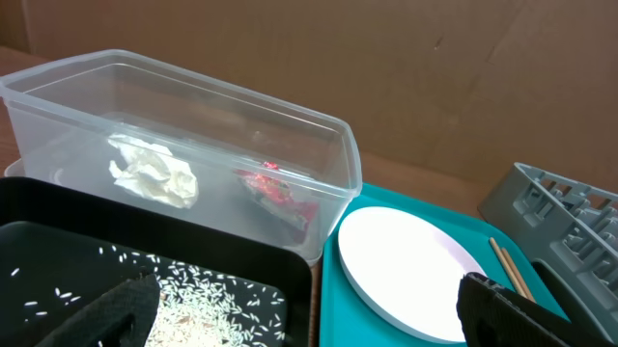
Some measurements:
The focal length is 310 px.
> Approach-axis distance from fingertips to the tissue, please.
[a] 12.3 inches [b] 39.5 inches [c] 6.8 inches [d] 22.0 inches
c
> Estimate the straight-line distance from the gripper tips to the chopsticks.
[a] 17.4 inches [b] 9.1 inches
a
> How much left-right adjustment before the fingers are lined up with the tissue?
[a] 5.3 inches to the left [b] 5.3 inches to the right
a
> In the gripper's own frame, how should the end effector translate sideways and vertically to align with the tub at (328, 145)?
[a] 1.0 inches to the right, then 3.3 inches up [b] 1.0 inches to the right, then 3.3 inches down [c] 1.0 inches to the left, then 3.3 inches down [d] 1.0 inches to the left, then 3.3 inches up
b
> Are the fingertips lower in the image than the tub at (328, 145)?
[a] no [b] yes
b
